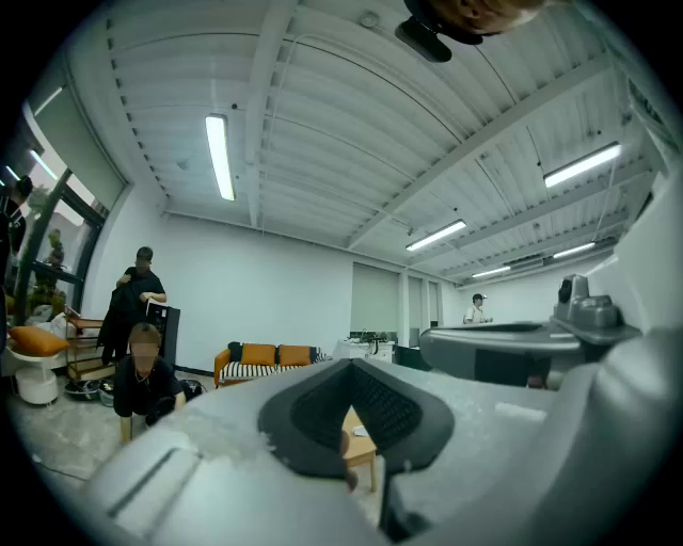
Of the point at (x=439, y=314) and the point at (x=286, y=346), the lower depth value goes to the point at (x=286, y=346).
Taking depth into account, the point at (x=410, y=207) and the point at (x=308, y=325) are 2.58 meters apart.
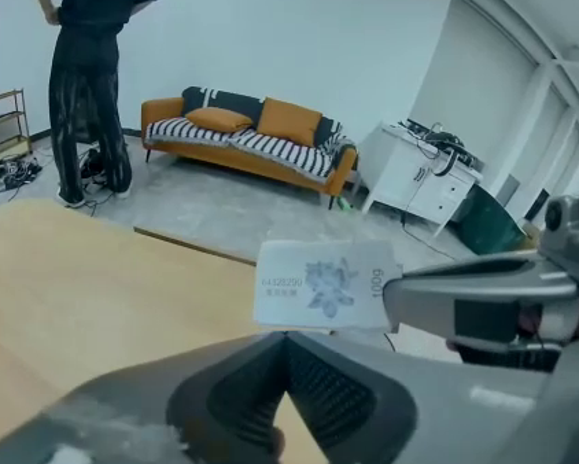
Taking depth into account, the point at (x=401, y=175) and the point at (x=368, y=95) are 0.80 meters apart.
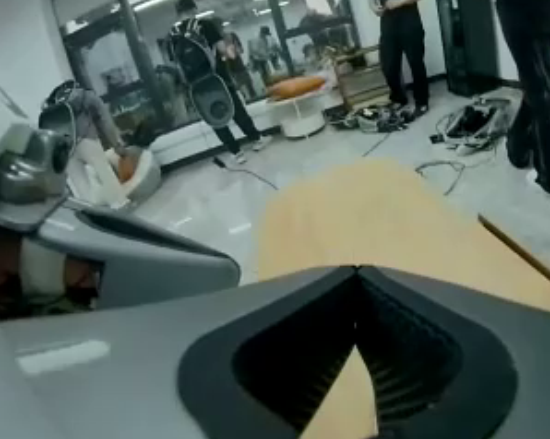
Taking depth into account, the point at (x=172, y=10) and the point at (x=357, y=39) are 2.18 meters apart.
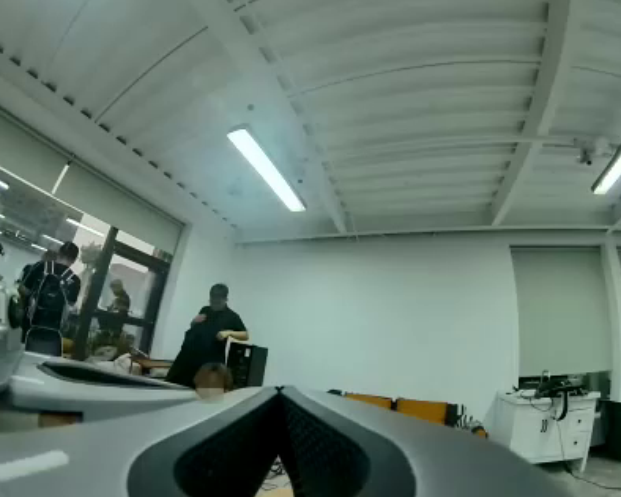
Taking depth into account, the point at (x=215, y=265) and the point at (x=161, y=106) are 2.28 meters apart.
